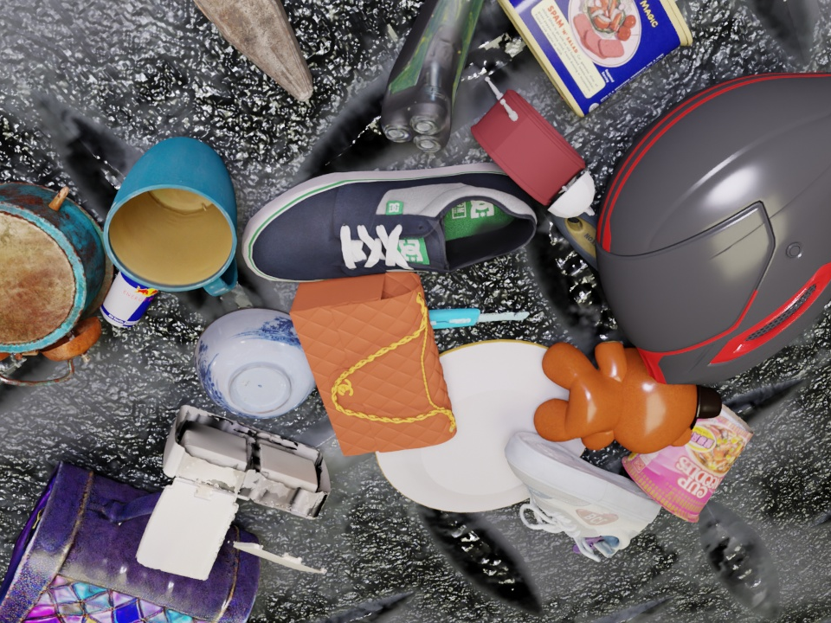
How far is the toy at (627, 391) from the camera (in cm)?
75.4
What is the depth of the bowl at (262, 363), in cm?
69.7
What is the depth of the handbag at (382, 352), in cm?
69.2
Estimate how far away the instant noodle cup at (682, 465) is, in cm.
81.8
